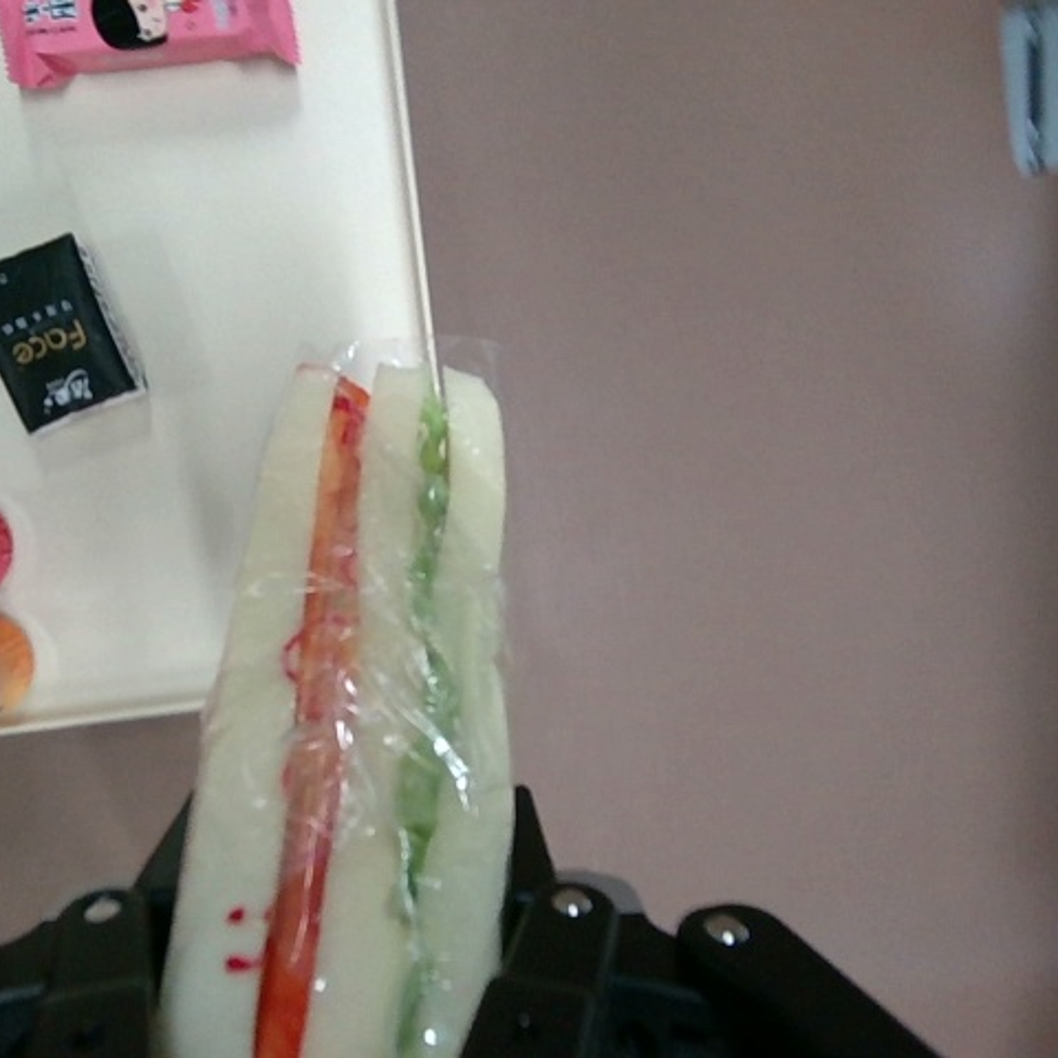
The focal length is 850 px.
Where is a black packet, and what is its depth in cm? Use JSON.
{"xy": [65, 362], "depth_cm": 36.1}
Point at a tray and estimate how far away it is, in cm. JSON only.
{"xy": [236, 197], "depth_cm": 38.4}
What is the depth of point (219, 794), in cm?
12.6
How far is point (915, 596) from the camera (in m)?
0.43
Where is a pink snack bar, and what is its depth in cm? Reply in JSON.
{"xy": [54, 38], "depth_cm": 33.9}
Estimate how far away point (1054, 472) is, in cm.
42.2
